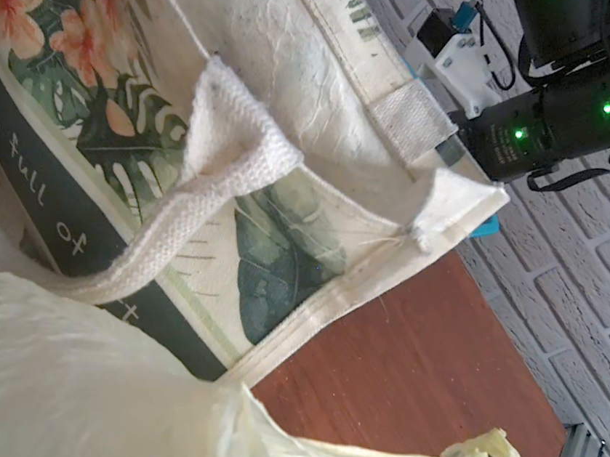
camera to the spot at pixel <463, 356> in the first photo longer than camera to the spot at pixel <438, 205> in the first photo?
Yes
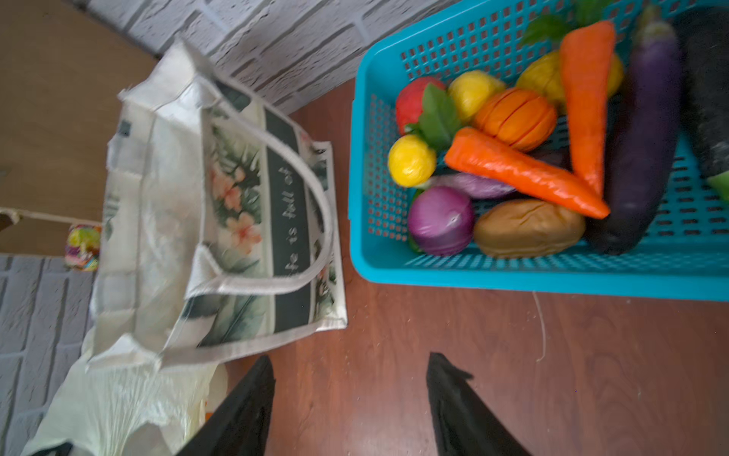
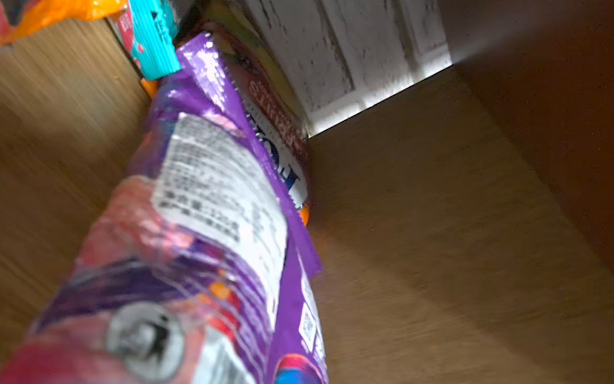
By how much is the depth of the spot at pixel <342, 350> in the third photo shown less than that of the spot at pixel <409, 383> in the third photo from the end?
0.367 m
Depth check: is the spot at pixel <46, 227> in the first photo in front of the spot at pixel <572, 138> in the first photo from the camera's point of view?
Yes
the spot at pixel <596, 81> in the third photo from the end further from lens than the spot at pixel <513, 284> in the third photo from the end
No
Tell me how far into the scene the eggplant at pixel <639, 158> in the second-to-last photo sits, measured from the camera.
Around 0.206 m
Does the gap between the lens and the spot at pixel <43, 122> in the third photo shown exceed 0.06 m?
Yes
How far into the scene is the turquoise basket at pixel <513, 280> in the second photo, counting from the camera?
Around 0.197 m
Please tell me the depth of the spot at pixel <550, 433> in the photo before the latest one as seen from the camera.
Around 0.249 m
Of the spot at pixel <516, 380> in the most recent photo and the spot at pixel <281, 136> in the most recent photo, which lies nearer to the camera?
The spot at pixel <516, 380> in the most recent photo
